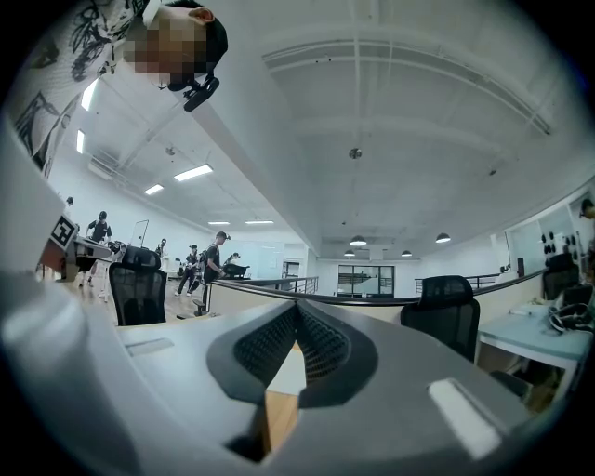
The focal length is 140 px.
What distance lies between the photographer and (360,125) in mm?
2038

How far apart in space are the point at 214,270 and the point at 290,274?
362.5 centimetres

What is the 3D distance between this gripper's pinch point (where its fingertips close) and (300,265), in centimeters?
566.4

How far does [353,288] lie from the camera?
586.2 cm

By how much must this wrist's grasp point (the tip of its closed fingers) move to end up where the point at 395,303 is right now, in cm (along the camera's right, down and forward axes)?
(58.7, 36.8, 57.6)

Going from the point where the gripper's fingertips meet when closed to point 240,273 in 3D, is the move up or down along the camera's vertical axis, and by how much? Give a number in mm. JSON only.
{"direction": "down", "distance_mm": 441}

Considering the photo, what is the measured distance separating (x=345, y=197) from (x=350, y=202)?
0.335 m

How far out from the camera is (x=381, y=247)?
19.862 feet

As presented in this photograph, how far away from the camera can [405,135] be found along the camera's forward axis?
6.383ft

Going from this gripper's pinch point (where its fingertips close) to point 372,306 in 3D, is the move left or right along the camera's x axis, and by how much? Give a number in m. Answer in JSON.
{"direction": "right", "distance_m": 0.445}

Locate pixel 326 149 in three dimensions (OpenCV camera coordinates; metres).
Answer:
(0.608, -1.738, 2.653)

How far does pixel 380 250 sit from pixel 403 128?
17.665ft

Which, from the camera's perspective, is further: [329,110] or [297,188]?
[297,188]

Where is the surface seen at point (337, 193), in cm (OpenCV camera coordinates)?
(121.3, -116.5, 406.0)

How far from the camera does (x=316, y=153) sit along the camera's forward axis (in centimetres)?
280.0

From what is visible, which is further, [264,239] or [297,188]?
[264,239]

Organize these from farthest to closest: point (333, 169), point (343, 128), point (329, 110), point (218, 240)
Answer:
1. point (333, 169)
2. point (218, 240)
3. point (343, 128)
4. point (329, 110)

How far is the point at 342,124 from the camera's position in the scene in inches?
81.48

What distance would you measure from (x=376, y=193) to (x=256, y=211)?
4.630m

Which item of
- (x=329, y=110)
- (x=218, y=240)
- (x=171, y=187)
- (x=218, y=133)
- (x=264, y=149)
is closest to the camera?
(x=218, y=133)

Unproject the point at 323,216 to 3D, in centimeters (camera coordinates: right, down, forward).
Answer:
(105.1, -65.3, 551.4)

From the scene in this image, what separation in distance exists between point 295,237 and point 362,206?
9.505ft

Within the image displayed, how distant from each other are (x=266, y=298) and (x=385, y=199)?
4.519 meters

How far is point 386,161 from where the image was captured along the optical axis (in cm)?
265.8

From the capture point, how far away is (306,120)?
208.7 centimetres

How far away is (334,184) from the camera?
368.6 cm

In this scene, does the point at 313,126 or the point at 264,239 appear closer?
the point at 313,126
